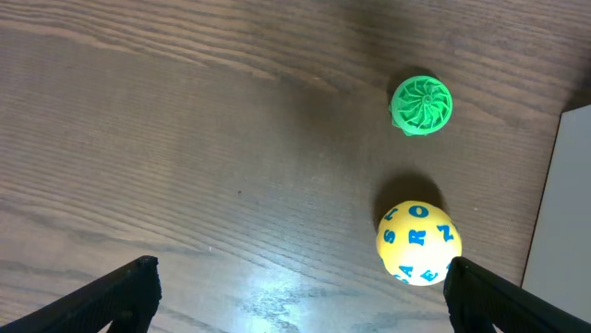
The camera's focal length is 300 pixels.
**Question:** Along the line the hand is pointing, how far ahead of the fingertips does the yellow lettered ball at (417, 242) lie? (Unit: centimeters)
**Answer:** 10.1 centimeters from the fingertips.

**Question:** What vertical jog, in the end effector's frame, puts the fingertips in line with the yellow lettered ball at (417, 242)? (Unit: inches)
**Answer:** It's 2.9 inches down in the gripper's frame.

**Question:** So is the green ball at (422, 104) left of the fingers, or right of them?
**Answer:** It's right for the green ball at (422, 104).

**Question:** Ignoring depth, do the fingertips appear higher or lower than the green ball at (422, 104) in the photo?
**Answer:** The fingertips are lower in the photo.

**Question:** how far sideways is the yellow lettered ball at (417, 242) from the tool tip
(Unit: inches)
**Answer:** It's 3.5 inches right.

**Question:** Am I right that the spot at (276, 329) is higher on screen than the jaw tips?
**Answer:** No.

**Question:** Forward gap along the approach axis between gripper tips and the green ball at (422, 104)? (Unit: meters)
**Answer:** Looks like 0.183 meters.

